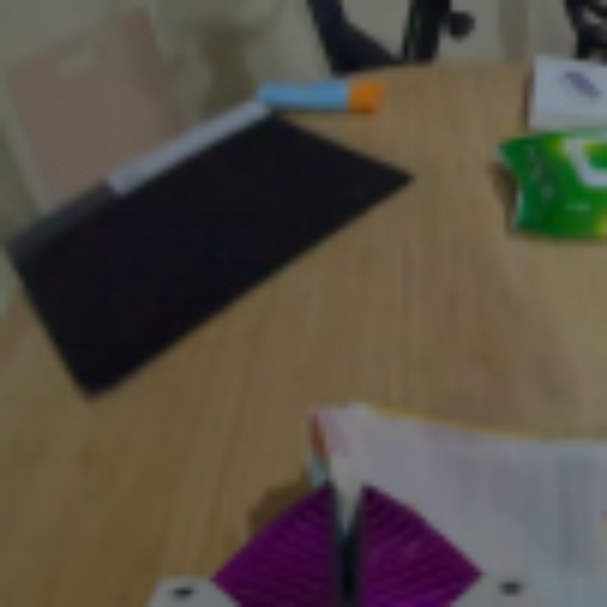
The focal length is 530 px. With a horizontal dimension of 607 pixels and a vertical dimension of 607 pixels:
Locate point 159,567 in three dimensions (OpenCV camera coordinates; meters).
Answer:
(-0.076, 0.134, 0.237)

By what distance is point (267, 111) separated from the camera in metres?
0.57

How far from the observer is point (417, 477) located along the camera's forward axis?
0.24 metres

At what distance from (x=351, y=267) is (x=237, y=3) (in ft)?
5.58

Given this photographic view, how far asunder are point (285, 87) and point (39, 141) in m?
0.76

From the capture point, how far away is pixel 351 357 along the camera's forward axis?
32.1 cm

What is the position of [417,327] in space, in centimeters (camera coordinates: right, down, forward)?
(7.3, 1.5, 33.1)

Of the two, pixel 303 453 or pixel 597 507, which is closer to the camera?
pixel 597 507

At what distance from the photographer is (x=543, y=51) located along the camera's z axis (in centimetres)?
231.2

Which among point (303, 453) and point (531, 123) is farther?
point (531, 123)

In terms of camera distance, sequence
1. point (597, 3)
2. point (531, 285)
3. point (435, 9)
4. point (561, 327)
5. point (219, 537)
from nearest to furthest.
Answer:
point (219, 537)
point (561, 327)
point (531, 285)
point (435, 9)
point (597, 3)

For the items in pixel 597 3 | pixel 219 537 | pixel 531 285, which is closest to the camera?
pixel 219 537

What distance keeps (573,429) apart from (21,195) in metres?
1.89

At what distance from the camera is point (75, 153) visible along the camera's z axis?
1.14 metres

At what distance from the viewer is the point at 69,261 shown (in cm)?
42.7

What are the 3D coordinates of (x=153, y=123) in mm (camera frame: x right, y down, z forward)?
(-383, -447, 1229)

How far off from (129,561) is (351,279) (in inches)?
9.38

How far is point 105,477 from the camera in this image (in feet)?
0.92

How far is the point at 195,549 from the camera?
0.24 meters

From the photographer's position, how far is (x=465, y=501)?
0.23 m

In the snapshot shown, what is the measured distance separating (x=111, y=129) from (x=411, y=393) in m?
1.13

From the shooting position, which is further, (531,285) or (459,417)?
(531,285)

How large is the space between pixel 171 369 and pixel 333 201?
20.2 centimetres
